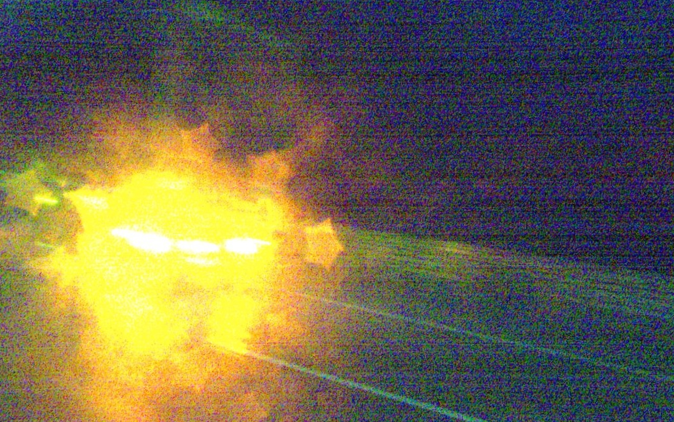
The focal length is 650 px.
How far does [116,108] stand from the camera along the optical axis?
9.07 meters

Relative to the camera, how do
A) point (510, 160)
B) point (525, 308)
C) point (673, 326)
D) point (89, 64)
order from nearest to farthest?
point (89, 64)
point (673, 326)
point (525, 308)
point (510, 160)

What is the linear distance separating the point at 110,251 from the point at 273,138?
2662mm

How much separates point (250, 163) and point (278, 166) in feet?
2.25

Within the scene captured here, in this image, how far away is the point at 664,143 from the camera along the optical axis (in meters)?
21.7

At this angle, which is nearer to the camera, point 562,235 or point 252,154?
point 252,154

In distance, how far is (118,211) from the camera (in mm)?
9250

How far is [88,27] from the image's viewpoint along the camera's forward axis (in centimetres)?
936

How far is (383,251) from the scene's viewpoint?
1380 cm

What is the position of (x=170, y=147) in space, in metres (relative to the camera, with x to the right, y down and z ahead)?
(-2.00, -0.74, 7.90)

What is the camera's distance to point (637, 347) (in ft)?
35.5

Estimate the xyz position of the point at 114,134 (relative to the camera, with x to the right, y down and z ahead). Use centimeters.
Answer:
(-292, -97, 869)

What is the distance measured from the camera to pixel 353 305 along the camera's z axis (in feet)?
33.6

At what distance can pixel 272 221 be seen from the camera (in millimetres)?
9281

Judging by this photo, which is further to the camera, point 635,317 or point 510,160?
point 510,160

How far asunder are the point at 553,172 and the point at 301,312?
54.1 feet

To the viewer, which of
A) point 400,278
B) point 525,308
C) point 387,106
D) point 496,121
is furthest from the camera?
point 387,106

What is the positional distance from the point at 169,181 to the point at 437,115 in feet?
55.6

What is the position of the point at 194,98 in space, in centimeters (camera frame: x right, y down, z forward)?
(-173, -132, 799)

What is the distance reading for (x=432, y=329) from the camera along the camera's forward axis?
8996 mm

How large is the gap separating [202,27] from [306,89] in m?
2.23

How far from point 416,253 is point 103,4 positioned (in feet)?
24.1
